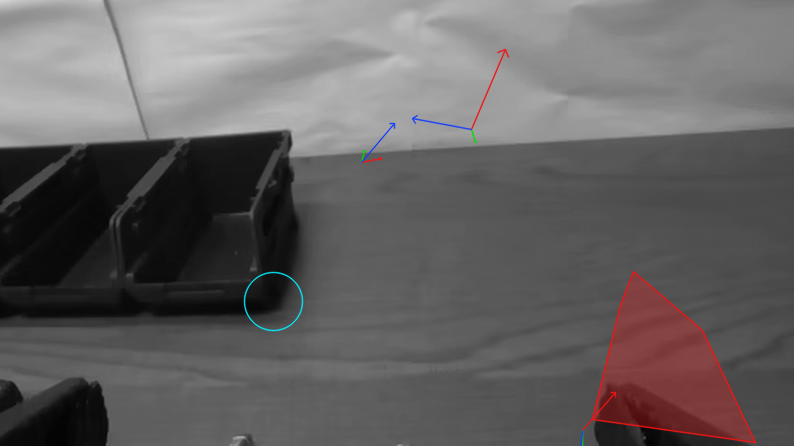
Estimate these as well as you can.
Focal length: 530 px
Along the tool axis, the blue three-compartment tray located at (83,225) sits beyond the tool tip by 335 mm.
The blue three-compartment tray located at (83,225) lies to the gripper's left.
